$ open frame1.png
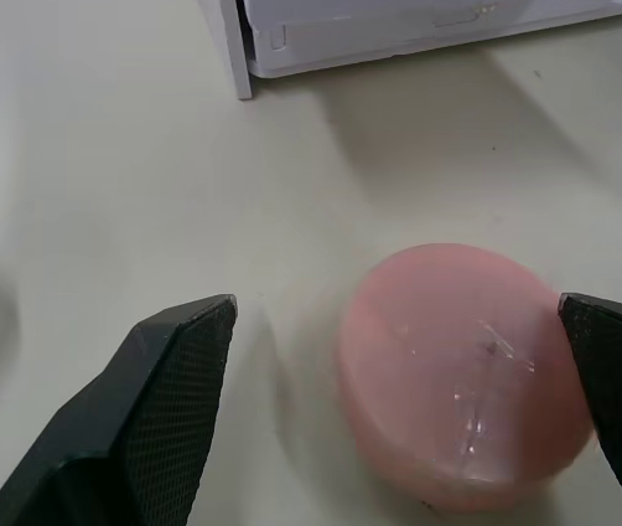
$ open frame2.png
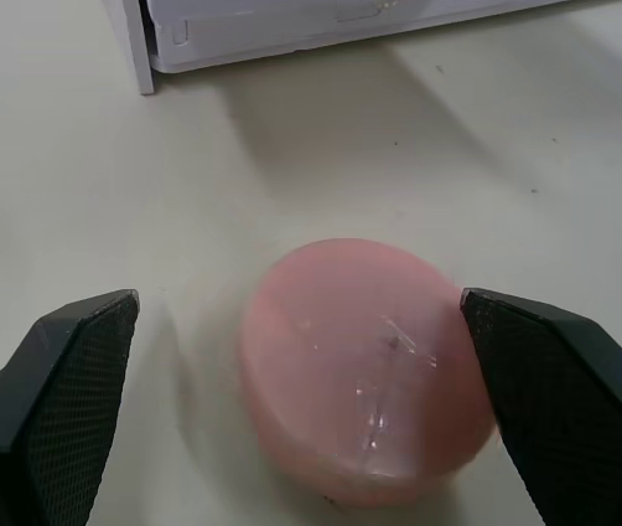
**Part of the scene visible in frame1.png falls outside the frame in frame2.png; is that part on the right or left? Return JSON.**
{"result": "left"}

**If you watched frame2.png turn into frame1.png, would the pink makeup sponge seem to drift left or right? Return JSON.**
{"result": "right"}

